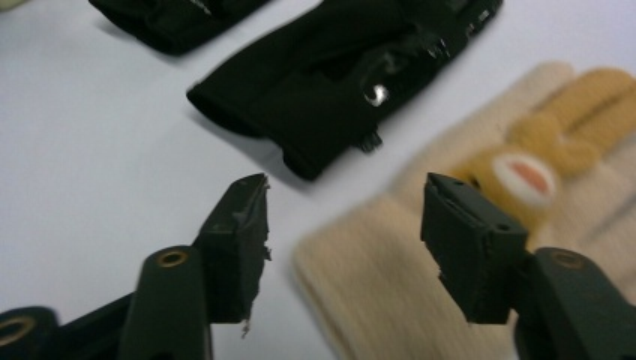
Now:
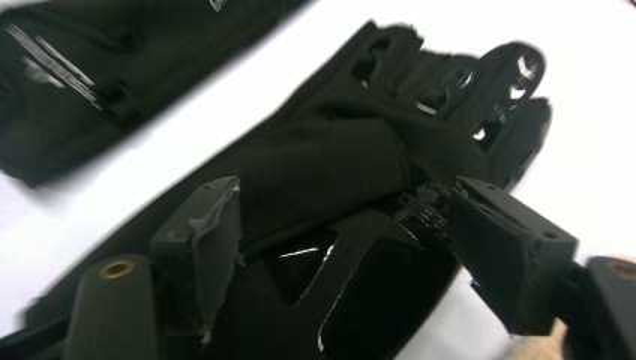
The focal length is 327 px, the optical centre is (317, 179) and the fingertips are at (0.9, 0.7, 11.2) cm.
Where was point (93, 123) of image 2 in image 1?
[204, 20]
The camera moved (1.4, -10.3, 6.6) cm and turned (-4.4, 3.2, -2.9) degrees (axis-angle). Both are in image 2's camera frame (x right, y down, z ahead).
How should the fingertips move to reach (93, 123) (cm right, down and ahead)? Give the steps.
In image 1: (204, 20)
Lens distortion: small
With the camera's turn undone = (204, 20) rotated by (4.4, -3.2, 2.9) degrees = (187, -23)
Shift in y = -23 - 123 = -146 px
Pixels from centre = -23 - 179 = -202 px
Depth = (focal length * move down - pixels from centre * move ahead) / shift = (327 * (-10.3) - (-202) * 6.6) / (-146) = (-3368.1 - (-1333.2)) / (-146) = -2034.9 / (-146) = 13.9 cm
Right of the camera = (x - centre x) * depth / focal length = (93 - 317) * 13.9 / 327 = -9.5 cm
Down from the camera = (y - centre y) * depth / focal length = (123 - 179) * 13.9 / 327 = -2.4 cm
From the fingertips = (right, down, depth) - fingertips = (-9.5, -2.4, 13.9) - (0.9, 0.7, 11.2) = (-10.4, -3.1, 2.7) cm
Between the fingers? no
